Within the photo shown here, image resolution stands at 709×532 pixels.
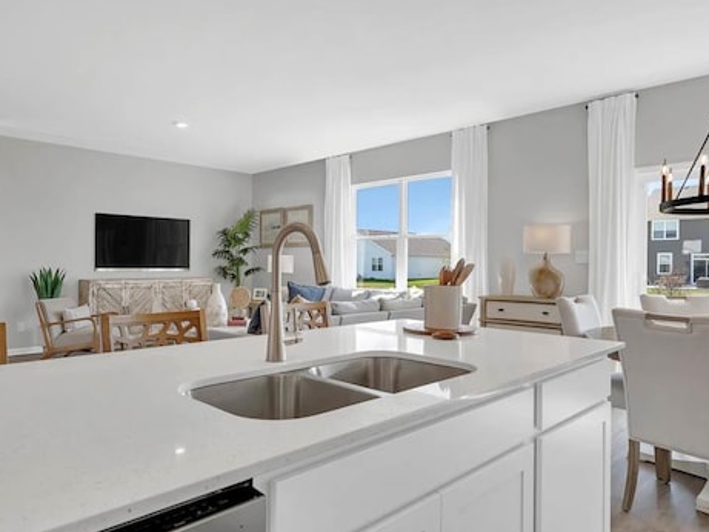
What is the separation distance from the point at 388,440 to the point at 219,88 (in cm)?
405

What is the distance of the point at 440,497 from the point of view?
3.53ft

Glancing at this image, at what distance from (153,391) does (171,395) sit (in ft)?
0.21

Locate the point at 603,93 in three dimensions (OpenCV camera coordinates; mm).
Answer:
(2138, -1488, 4565)

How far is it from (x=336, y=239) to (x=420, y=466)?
603cm

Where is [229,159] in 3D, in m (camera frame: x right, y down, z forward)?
(-1.75, -1.50, 7.24)

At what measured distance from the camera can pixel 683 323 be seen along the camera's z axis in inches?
87.1

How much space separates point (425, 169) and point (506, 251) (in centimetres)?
144

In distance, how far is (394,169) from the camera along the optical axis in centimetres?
652

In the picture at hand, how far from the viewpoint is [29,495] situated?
60cm

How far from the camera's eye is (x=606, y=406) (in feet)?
5.85

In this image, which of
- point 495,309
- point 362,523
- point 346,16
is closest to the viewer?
point 362,523

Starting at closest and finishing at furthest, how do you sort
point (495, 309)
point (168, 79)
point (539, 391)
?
point (539, 391) → point (168, 79) → point (495, 309)

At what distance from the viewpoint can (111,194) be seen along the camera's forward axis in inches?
265

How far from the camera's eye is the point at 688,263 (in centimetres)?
445

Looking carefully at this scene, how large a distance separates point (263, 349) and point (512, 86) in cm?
365

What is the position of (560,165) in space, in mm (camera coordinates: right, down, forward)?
(1954, -958, 5030)

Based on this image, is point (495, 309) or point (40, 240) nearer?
point (495, 309)

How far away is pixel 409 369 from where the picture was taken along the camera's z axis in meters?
1.61

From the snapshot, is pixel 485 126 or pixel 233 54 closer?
pixel 233 54

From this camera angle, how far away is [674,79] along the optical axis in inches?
166

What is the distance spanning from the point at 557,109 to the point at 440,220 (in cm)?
177

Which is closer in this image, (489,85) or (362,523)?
(362,523)
